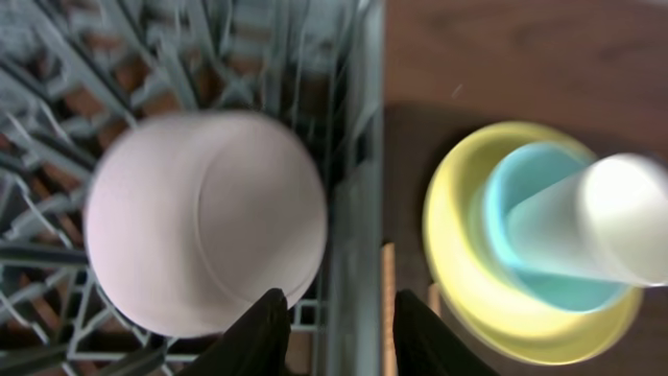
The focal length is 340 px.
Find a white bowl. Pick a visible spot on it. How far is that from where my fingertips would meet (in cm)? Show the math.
Where the fingertips would meet: pixel (333, 308), depth ≈ 9.5 cm
White bowl: pixel (204, 218), depth ≈ 13.0 cm
Ahead = object depth − fingertip depth = 13.0 − 9.5 = 3.5 cm
Right of the fingertips ≈ -5.0 cm
Down from the fingertips ≈ -2.2 cm
Distance = √(ahead² + right² + down²) = √(3.5² + (-5.0)² + (-2.2)²) = 6.5 cm
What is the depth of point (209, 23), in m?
0.278
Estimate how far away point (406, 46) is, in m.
0.319
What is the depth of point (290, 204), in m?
0.166
